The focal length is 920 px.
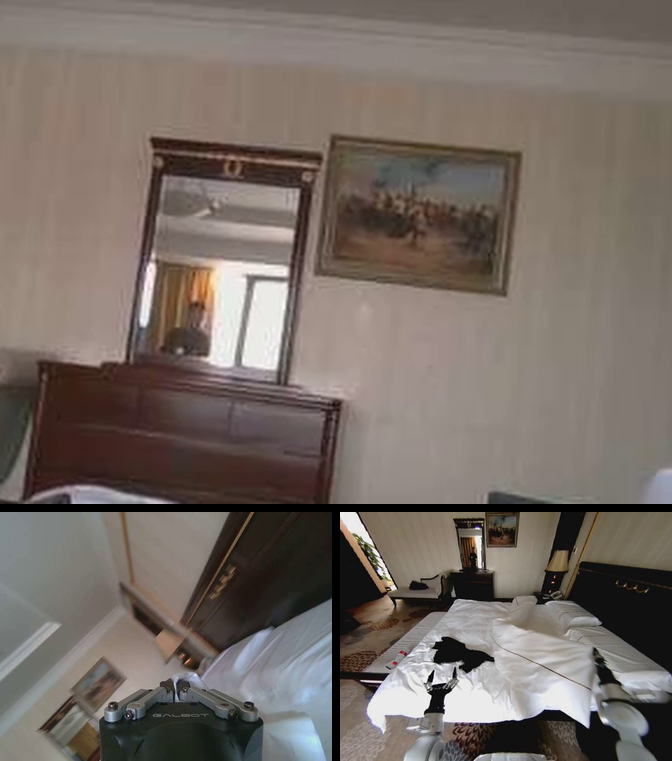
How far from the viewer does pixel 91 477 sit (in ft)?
10.537

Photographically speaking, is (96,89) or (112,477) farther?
(96,89)

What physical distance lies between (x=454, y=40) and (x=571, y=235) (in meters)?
0.918

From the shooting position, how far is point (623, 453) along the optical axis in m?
3.619

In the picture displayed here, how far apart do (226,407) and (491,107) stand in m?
1.622

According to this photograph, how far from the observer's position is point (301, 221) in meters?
3.740

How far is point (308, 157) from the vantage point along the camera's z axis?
147.19 inches

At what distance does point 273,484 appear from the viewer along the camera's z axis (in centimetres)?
319.7

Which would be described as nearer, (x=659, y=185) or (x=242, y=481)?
(x=242, y=481)

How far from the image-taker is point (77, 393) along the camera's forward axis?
10.678ft

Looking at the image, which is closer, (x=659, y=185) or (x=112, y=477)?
(x=112, y=477)

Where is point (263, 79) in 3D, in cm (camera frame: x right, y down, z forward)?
(-31.4, -71.4, 385.3)

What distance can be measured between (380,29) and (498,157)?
0.714 metres

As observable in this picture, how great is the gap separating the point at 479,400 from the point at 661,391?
2.236 feet

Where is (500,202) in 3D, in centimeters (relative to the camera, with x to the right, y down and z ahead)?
(63.8, -19.0, 376.4)

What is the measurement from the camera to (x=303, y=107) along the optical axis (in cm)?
383.5

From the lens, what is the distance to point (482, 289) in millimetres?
3717

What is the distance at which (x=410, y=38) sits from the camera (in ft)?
12.691

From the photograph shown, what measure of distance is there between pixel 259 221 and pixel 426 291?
0.726 m

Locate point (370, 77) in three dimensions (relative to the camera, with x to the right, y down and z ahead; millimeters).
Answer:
(126, -712, 3847)

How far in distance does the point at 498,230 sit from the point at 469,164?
0.296 m
